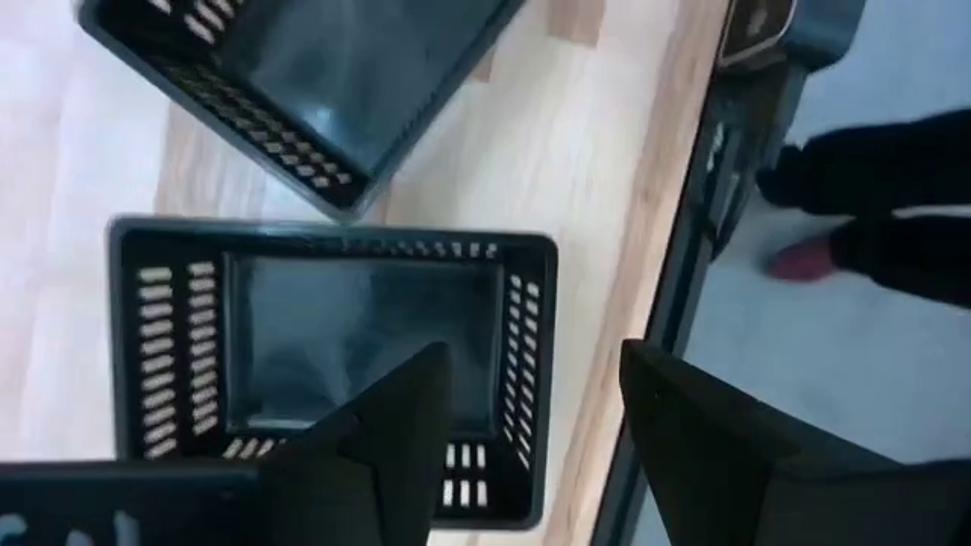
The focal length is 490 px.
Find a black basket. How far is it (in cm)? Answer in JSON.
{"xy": [270, 313], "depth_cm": 22.6}
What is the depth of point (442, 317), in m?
0.23
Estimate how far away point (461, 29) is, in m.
0.22
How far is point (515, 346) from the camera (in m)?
0.21
